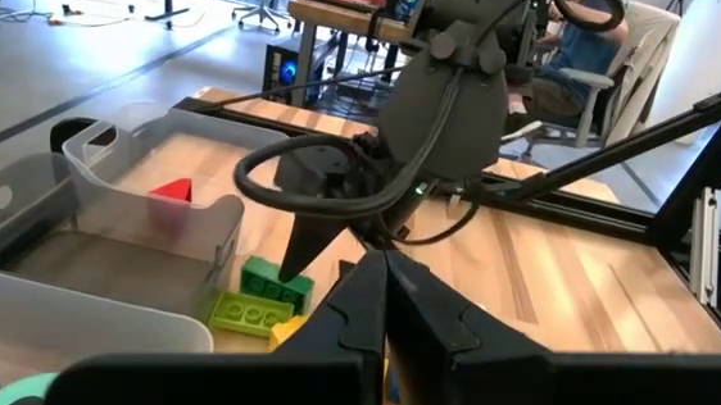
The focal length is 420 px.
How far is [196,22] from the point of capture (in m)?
4.159

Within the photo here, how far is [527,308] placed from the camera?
1.461ft

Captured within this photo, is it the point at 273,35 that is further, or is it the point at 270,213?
the point at 273,35

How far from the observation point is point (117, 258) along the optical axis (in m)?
0.379

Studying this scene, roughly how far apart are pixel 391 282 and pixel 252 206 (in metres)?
0.419

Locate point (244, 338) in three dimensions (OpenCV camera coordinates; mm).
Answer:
(-96, 112, 340)

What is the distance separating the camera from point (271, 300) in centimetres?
36.4

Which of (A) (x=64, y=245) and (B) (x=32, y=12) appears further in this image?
(B) (x=32, y=12)

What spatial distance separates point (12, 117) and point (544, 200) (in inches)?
101.40

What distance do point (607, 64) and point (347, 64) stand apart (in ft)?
5.332

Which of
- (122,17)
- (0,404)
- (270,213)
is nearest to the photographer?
(0,404)

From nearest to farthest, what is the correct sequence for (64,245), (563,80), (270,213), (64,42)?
(64,245) < (270,213) < (563,80) < (64,42)

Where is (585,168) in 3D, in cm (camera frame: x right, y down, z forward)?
(30.1, -4.6, 56.0)

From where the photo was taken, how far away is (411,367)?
0.080m

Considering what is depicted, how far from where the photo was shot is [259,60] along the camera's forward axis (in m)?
3.540

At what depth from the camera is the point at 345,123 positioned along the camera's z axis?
0.754 m

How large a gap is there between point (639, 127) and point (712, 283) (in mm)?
1941

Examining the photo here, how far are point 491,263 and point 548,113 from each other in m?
1.816

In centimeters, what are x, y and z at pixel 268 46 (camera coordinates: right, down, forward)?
(-52.5, -89.0, 234.2)

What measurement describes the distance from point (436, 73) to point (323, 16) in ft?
5.418

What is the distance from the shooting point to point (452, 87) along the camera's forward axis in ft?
0.673

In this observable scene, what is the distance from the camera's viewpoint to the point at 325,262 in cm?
43.9

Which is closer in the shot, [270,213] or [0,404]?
[0,404]
